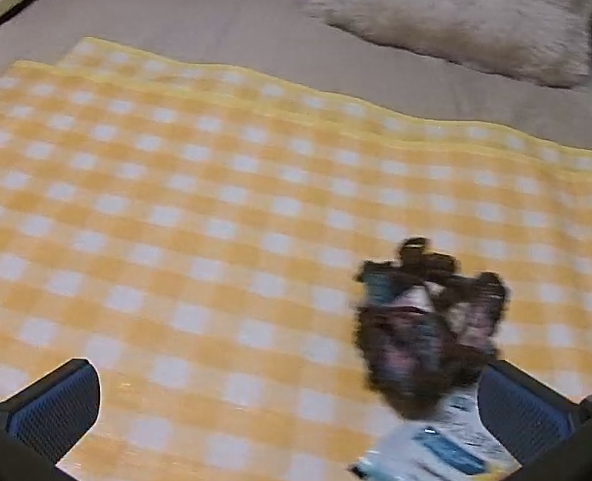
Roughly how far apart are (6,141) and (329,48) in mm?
375

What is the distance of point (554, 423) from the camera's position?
0.103 meters

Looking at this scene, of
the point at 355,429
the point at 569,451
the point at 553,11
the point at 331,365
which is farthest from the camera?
the point at 553,11

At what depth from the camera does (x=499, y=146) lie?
496 millimetres

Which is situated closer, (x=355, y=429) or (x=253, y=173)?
(x=355, y=429)

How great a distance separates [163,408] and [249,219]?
0.158 meters

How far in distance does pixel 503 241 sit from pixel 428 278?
5.02 inches

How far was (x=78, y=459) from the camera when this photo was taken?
0.241 metres

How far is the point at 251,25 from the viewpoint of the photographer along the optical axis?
64.2 cm

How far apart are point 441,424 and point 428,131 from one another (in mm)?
304

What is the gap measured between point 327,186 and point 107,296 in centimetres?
19.2

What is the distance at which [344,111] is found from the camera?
516 mm

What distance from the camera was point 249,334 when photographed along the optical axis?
32.0 cm

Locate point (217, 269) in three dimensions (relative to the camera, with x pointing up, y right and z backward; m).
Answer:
(-0.018, -0.049, -0.353)

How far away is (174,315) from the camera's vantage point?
1.045 ft

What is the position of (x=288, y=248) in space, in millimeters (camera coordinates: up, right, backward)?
(-6, -5, -378)

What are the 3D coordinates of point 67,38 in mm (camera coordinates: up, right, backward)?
(211, -240, -543)

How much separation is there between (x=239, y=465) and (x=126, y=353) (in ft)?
0.283

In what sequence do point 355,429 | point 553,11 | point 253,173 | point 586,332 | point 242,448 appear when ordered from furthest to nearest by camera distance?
point 553,11, point 253,173, point 586,332, point 355,429, point 242,448

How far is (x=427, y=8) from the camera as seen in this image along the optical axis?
0.613 meters

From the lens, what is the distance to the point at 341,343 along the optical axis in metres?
0.328

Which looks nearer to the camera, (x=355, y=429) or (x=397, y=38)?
(x=355, y=429)
